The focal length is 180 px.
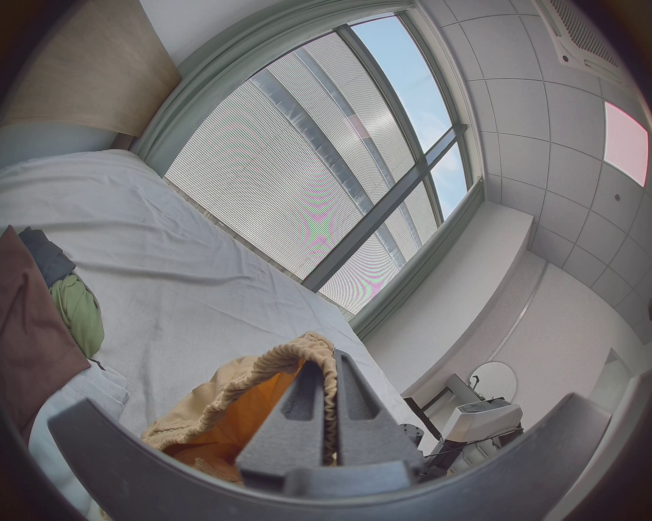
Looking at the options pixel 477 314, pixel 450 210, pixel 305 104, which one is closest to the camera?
pixel 305 104

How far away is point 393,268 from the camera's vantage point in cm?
190.5

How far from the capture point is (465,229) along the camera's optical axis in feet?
6.651

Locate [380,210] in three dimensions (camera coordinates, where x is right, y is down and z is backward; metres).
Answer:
(0.479, -0.442, -1.496)

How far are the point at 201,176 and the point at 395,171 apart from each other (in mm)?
1576

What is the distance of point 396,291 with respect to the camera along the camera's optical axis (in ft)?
6.115

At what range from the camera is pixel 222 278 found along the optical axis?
1.902 feet

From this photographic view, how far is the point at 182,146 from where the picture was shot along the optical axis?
68.1 cm

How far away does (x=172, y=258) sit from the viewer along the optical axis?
0.423 meters

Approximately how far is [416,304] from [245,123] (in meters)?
2.356

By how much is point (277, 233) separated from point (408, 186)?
122.4 cm

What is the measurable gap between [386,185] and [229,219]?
1.352 meters

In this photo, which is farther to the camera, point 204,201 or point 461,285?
point 461,285

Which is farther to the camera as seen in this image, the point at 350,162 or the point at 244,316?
the point at 350,162

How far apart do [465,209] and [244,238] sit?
8.253ft

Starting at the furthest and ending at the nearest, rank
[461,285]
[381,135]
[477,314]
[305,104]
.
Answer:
[461,285]
[477,314]
[381,135]
[305,104]

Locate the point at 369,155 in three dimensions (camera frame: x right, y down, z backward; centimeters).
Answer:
(36.0, -87.2, -130.7)

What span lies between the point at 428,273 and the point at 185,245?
2.325m

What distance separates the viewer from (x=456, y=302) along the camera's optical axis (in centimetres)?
167.4

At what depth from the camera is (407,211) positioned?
164.9cm

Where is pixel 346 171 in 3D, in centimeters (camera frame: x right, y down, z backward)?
(16.1, -70.0, -129.6)

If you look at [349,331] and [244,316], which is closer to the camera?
[244,316]

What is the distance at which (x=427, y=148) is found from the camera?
4.948 feet
